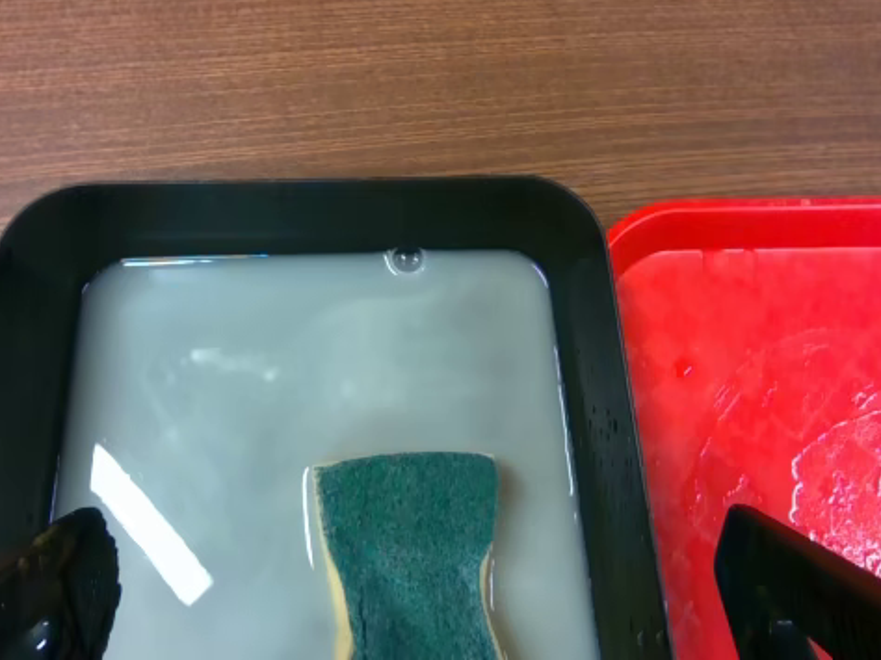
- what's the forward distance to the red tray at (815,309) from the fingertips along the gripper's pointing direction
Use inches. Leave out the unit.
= 5.4
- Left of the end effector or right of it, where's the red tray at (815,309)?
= right
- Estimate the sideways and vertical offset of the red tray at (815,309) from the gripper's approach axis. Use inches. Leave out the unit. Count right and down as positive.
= [6.0, 0.9]
